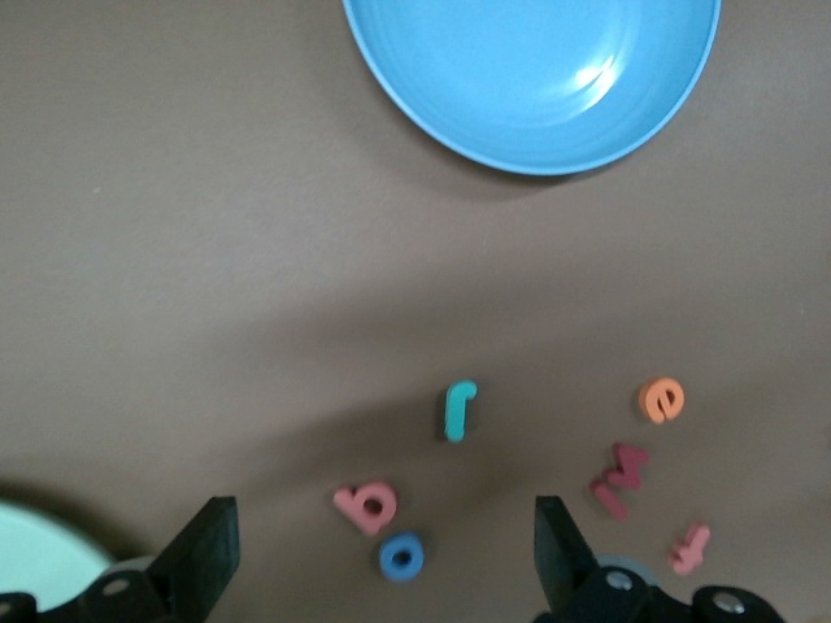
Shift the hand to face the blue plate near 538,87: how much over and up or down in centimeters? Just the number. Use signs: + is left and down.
[-7.7, -18.0]

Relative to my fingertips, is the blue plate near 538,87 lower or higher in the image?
higher

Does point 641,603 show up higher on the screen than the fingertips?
no

